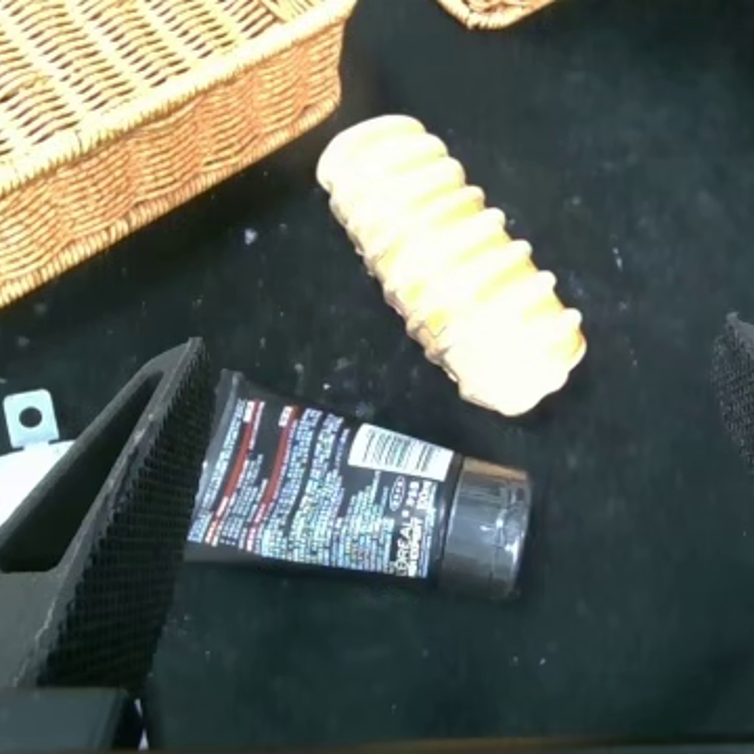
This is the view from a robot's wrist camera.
how far is the ridged bread roll near column 493, row 325 from the black tube near column 329, row 493 in real life
Report lengths in metres. Roughly is fine. Tell me briefly.
~0.09 metres

Measured side to side, is the ridged bread roll larger than 0.03 metres? (yes/no)
Yes

Along whichever side is longest, how long is the ridged bread roll? Report lengths in metres. Roughly is fine. Answer in a sentence.
That's around 0.14 metres.

